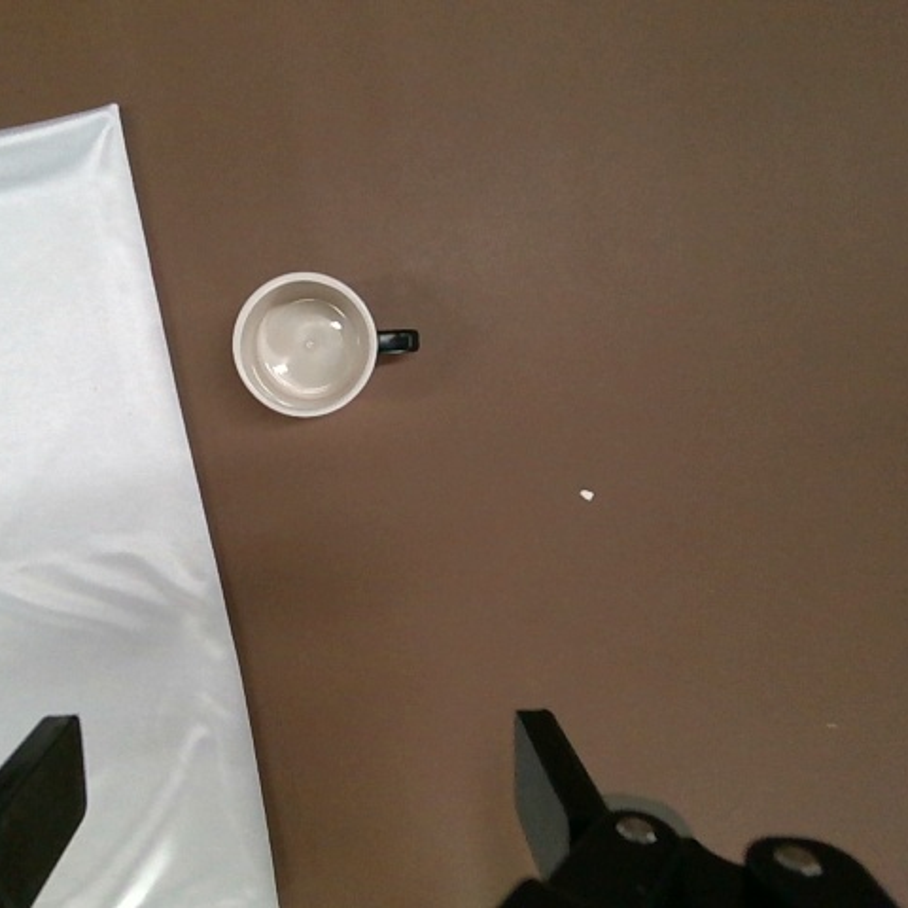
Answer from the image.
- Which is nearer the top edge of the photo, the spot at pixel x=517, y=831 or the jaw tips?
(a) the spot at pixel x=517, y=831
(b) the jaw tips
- (b)
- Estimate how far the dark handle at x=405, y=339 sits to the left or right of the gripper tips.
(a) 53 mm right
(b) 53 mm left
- (a)
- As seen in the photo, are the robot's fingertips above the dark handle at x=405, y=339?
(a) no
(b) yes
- (a)
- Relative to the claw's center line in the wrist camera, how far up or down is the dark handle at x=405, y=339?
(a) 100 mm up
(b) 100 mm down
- (a)
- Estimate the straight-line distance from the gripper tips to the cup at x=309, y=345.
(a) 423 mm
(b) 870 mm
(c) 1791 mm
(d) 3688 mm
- (a)
